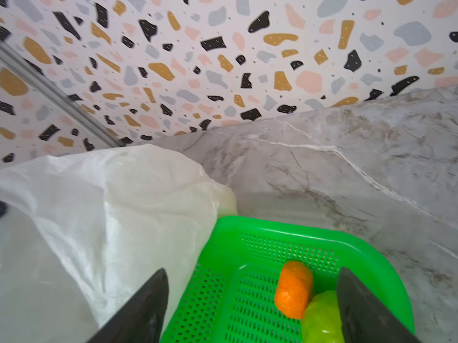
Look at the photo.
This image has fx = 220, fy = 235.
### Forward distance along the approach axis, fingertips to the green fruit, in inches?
2.6

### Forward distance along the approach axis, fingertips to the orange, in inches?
4.3

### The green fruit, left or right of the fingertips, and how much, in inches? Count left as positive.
-2.7

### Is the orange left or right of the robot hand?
right

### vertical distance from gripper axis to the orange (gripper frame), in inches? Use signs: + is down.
6.5

